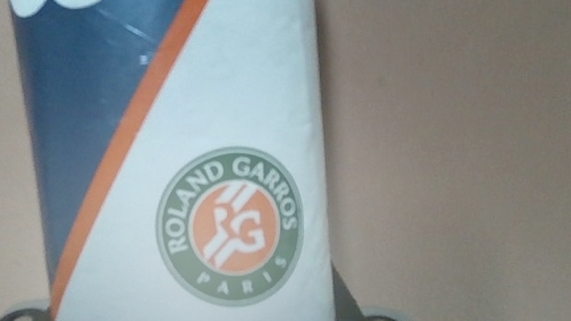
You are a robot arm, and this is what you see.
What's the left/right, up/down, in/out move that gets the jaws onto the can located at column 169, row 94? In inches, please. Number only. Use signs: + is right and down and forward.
-0.1, -2.7, -2.6
